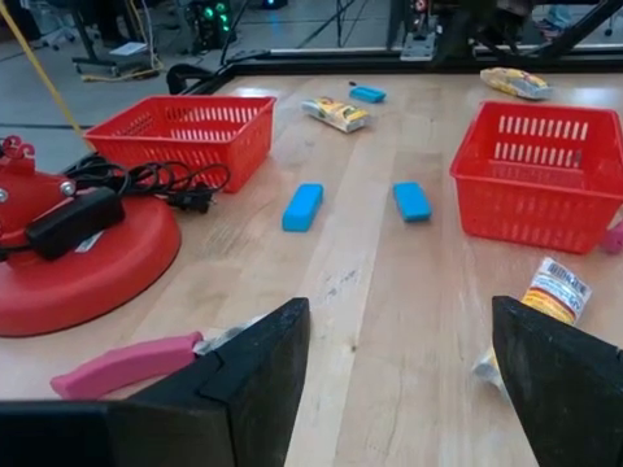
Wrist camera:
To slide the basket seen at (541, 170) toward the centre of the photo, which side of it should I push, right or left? Right.
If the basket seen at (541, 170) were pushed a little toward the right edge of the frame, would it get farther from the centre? Yes.
